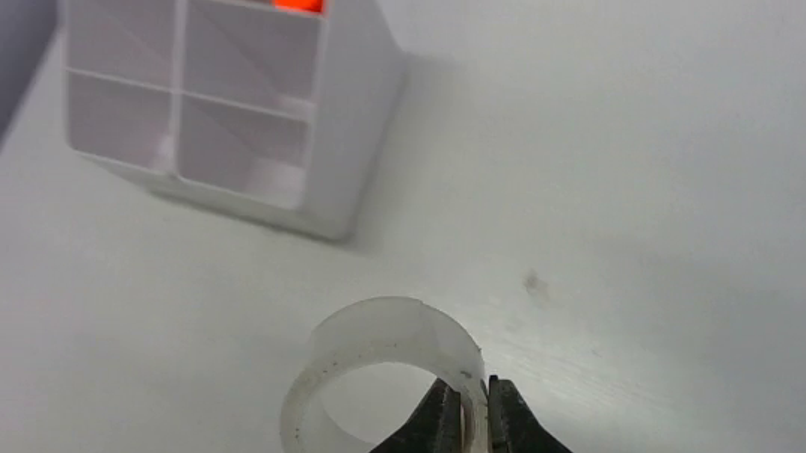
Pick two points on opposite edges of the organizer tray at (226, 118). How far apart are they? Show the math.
Real size ≈ 21.9 cm
Edges: (66, 97), (397, 97)
Size in the image = 397 - 66 = 331 px
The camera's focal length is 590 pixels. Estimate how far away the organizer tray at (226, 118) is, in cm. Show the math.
Distance from the camera = focal length · real size / size in the image = 590 · 21.9 / 331 = 39.0 cm
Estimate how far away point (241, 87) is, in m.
0.40
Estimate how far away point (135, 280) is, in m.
0.45
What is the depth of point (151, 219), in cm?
45.3
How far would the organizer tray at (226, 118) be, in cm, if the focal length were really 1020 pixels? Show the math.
Distance from the camera = focal length · real size / size in the image = 1020 · 21.9 / 331 = 67.5 cm
